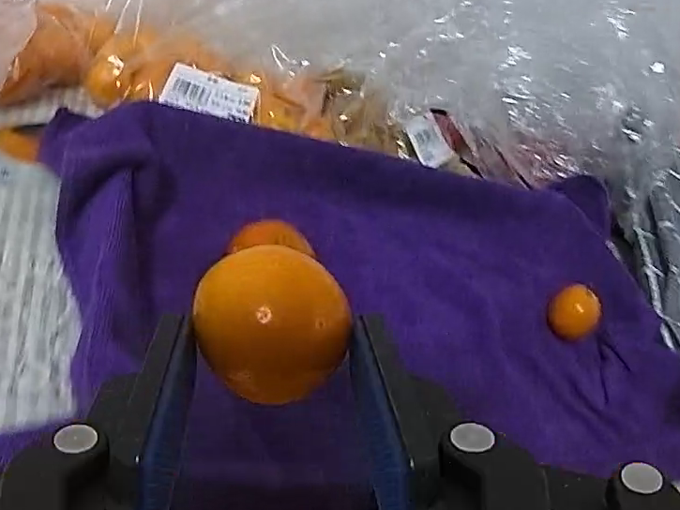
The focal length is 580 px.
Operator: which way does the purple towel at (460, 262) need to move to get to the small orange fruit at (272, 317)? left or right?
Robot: Left.
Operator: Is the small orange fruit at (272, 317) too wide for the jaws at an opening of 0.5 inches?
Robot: Yes.
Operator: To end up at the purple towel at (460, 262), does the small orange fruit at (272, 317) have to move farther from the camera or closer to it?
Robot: Farther.
